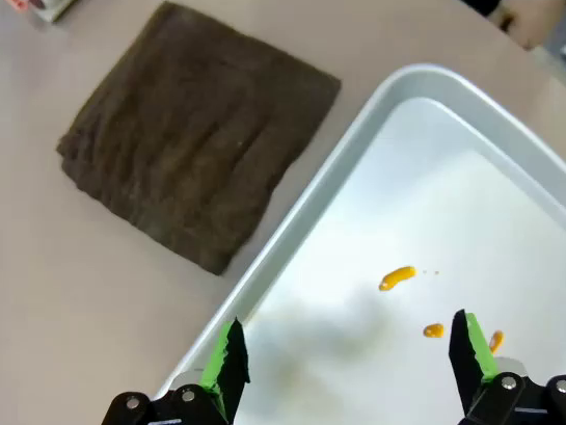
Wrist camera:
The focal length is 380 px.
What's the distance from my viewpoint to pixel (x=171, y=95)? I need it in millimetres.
257 millimetres
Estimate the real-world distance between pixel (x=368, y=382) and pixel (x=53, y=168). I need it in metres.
0.279 metres
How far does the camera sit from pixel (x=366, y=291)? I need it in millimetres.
242 millimetres
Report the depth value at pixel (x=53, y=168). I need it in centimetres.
25.6 centimetres
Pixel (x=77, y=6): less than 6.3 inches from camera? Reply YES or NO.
NO
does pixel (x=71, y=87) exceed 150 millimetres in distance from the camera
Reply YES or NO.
YES
